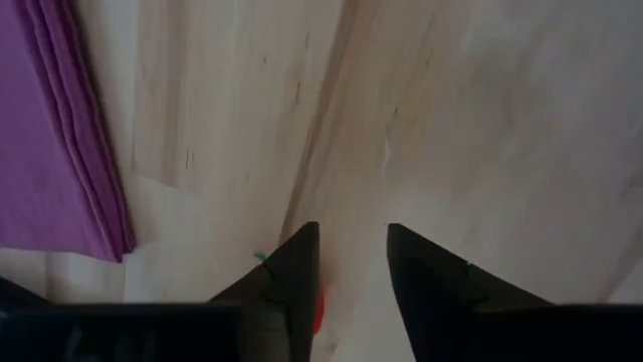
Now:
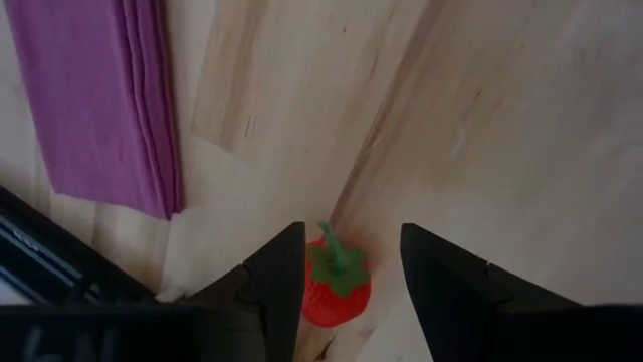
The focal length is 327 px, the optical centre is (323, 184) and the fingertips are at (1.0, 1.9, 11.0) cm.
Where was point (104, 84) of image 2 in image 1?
[34, 135]
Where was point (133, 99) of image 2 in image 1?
[65, 146]
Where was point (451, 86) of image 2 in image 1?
[371, 105]
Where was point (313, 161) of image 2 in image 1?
[255, 187]
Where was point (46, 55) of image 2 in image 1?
out of view
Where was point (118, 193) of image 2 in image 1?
[63, 240]
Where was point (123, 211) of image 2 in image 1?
[73, 258]
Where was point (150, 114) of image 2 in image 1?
[85, 159]
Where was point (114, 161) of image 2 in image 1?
[55, 207]
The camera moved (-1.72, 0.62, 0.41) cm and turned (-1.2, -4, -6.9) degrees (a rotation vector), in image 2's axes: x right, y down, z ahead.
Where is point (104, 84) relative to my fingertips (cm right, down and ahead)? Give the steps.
Same point in image 1: (34, 135)
Lens distortion: small
Without the rotation = (34, 135) rotated by (1.2, 4, 6.9) degrees = (79, 100)
Parallax in x = 79 - 104 = -25 px
Pixels from centre = 79 - 323 = -244 px
Depth = (focal length × move right - pixels from centre × move ahead) / parallax = (327 × (-1.72) - (-244) × 0.41) / (-25) = (-562.44 - (-100.04)) / (-25) = -462.4 / (-25) = 18.5 cm
Right of the camera ≈ -12.6 cm
Down from the camera ≈ -5.7 cm
From the fingertips = (right, down, depth) - fingertips = (-12.6, -5.7, 18.5) - (1.0, 1.9, 11.0) = (-13.6, -7.6, 7.5) cm
Between the fingers? no
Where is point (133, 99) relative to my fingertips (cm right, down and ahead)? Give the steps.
Same point in image 1: (65, 146)
Lens distortion: small
Without the rotation = (65, 146) rotated by (1.2, 4, 6.9) degrees = (106, 113)
Parallax in x = 106 - 133 = -27 px
Pixels from centre = 106 - 323 = -217 px
Depth = (focal length × move right - pixels from centre × move ahead) / parallax = (327 × (-1.72) - (-217) × 0.41) / (-27) = (-562.44 - (-88.97)) / (-27) = -473.47 / (-27) = 17.5 cm
Right of the camera = (x - centre x) × depth / focal length = (133 - 323) × 17.5 / 327 = -10.2 cm
Down from the camera = (y - centre y) × depth / focal length = (99 - 184) × 17.5 / 327 = -4.5 cm
From the fingertips = (right, down, depth) - fingertips = (-10.2, -4.5, 17.5) - (1.0, 1.9, 11.0) = (-11.2, -6.4, 6.5) cm
Between the fingers? no
